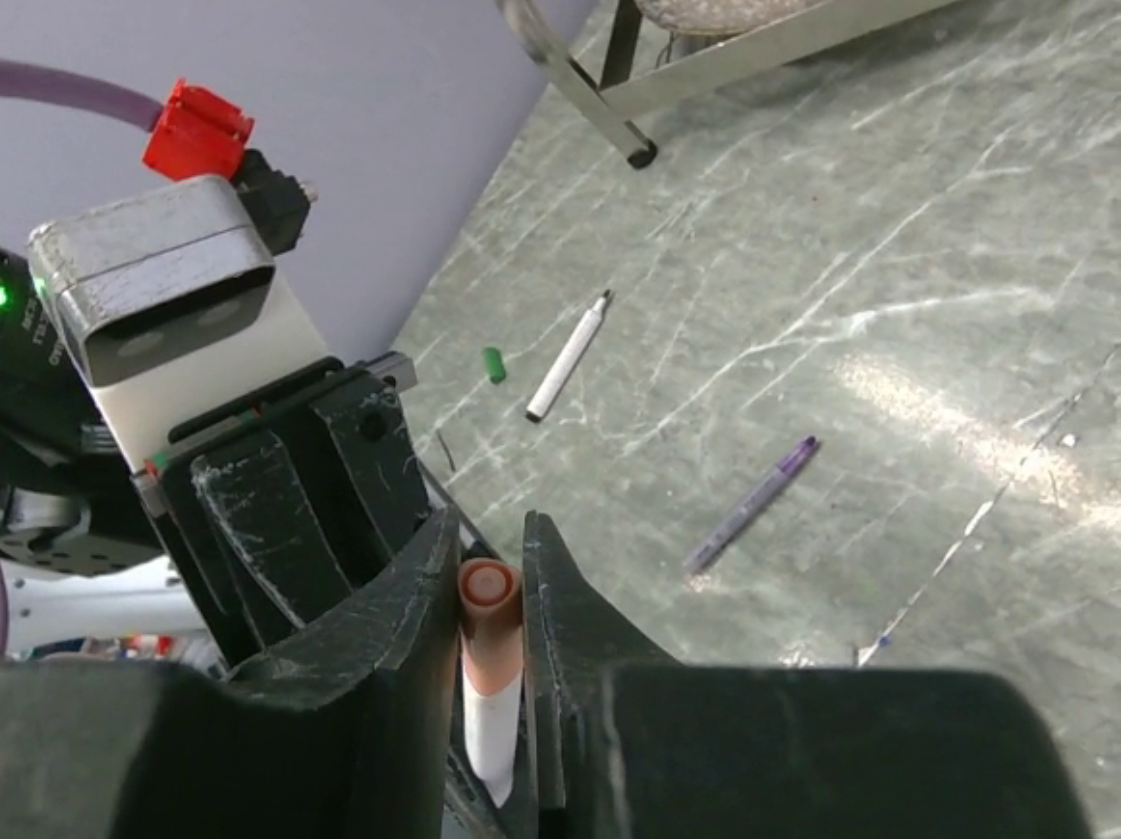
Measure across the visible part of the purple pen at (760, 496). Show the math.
True size ~ 10.5 cm
Edges: (689, 570), (817, 439)
Size in pixels = sqrt((817 - 689)**2 + (570 - 439)**2) = 183 px
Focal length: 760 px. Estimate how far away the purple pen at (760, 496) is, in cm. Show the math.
Distance = focal length * true size / size in pixels = 760 * 10.5 / 183 = 43.6 cm
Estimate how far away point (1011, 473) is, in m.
0.353
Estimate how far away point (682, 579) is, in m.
0.454
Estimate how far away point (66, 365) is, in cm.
22.1
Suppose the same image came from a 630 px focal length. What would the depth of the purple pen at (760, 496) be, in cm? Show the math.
Distance = focal length * true size / size in pixels = 630 * 10.5 / 183 = 36.1 cm
